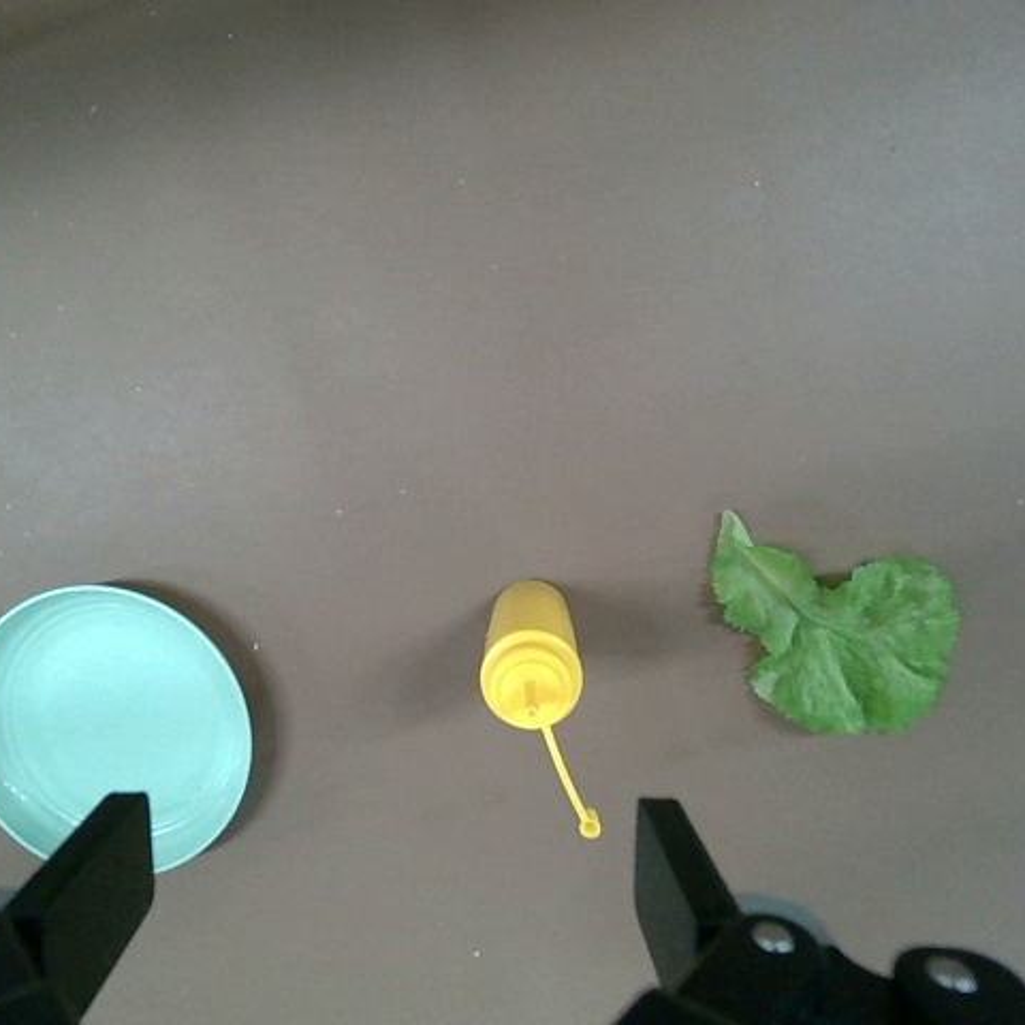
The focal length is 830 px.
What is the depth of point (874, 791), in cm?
51.9
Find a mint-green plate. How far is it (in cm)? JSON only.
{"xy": [97, 695], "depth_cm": 55.1}
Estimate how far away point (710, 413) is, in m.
0.499
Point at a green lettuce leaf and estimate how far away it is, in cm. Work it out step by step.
Position in the image: (857, 663)
Opposite edges: (725, 609), (946, 666)
Span in the image = sqrt((946 - 725)**2 + (666 - 609)**2) = 228 px
Actual span ~ 14.0 cm
Distance from the camera = focal length * actual span / span in the image = 830 * 14.0 / 228 = 51.0 cm
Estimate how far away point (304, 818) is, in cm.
55.6
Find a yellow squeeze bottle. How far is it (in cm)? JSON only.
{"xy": [532, 671], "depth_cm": 37.3}
